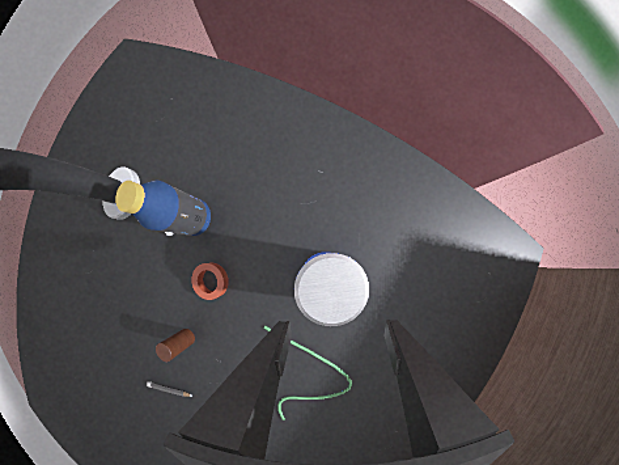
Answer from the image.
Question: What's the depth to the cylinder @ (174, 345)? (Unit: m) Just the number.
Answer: 0.236

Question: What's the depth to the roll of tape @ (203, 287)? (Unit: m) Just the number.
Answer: 0.295

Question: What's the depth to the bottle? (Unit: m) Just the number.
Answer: 0.200

